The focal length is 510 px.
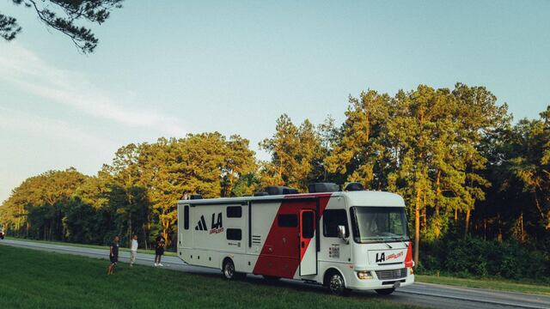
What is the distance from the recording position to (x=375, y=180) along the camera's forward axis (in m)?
50.2

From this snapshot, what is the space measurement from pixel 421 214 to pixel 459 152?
6954 millimetres

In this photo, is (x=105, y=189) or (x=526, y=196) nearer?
(x=526, y=196)

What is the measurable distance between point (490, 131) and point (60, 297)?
4714 centimetres

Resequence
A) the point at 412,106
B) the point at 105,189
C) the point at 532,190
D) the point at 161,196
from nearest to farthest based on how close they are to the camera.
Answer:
the point at 532,190 < the point at 412,106 < the point at 161,196 < the point at 105,189

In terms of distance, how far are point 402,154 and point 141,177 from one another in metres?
38.9

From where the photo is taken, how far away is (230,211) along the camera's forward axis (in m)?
20.7

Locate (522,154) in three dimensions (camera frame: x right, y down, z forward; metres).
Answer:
(21.07, -0.04, 43.25)

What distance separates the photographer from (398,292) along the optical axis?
17.9 m

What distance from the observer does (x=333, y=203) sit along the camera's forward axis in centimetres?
1634

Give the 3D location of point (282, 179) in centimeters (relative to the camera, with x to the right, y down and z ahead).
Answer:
(84, 293, 5853)

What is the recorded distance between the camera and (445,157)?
145 ft

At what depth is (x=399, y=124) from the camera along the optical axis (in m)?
45.9

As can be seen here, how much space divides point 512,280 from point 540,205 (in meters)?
7.90

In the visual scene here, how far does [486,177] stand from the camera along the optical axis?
49.1 meters

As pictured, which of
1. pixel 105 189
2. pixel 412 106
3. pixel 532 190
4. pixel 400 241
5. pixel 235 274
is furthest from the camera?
pixel 105 189

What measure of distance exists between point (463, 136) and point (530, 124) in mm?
5765

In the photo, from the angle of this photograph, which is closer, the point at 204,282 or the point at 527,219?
the point at 204,282

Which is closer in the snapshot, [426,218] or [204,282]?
[204,282]

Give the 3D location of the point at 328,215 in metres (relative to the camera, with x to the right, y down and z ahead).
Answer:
(1.74, 1.99, 16.45)

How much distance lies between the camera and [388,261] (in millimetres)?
15750

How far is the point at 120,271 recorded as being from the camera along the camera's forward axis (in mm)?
22797

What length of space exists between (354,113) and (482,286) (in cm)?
3183
